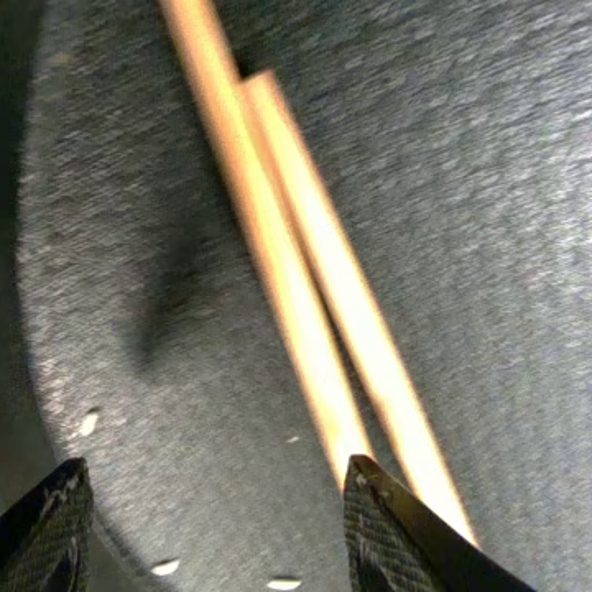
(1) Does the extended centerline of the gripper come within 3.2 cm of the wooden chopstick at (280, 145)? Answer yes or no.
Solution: no
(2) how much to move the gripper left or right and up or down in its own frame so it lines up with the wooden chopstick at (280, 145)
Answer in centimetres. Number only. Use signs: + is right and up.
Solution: [1.0, 5.8]
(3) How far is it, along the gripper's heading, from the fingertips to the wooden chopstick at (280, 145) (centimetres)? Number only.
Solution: 1.0
